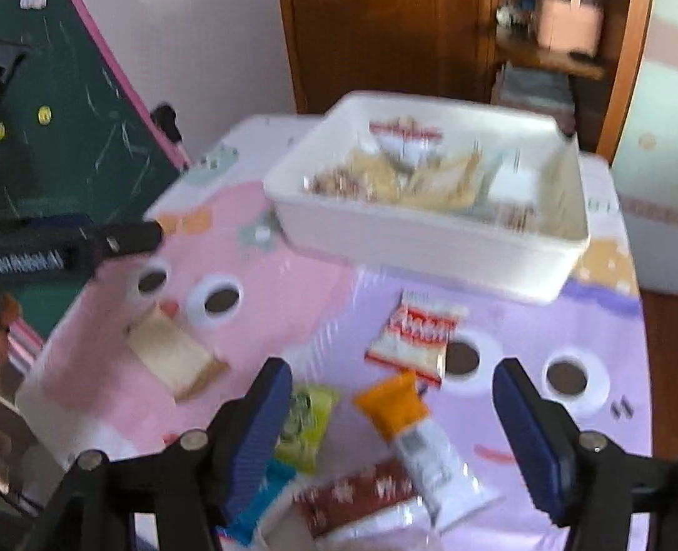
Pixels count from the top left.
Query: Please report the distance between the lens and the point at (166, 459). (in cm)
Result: about 7.2 cm
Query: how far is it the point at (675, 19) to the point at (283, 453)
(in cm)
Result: about 106.3 cm
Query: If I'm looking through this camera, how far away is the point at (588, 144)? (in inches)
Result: about 33.3 in
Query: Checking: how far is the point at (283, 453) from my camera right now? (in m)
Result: about 0.265 m
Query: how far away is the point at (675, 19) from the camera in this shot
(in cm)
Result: about 44.5 cm
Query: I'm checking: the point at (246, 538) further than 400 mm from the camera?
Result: no
